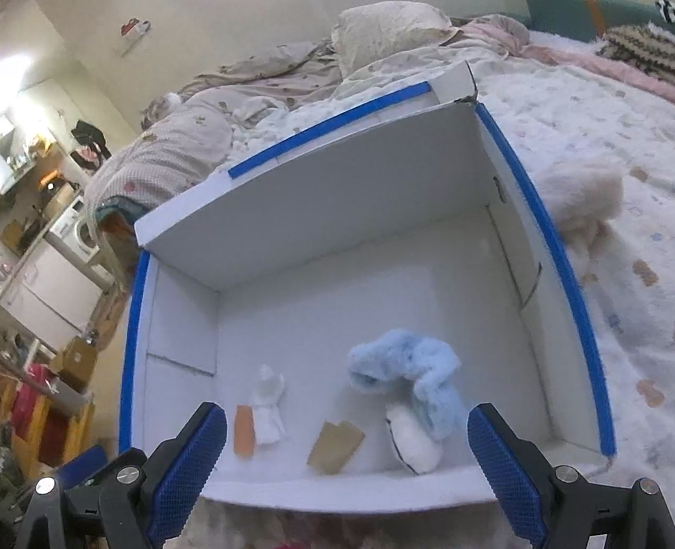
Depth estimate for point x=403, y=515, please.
18.8 cm.

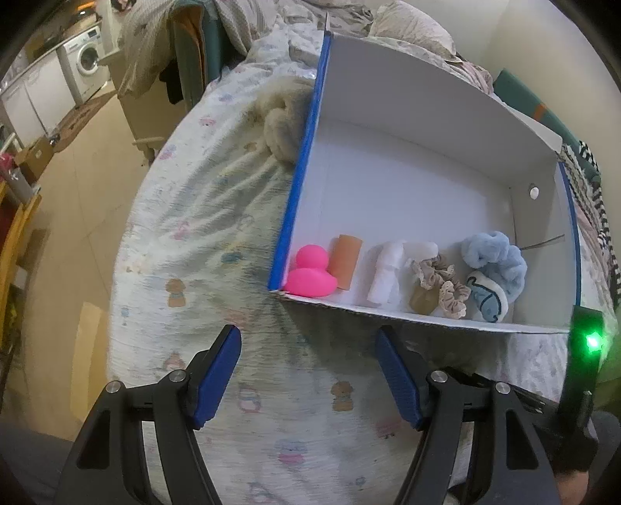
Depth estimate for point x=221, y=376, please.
8.6 cm.

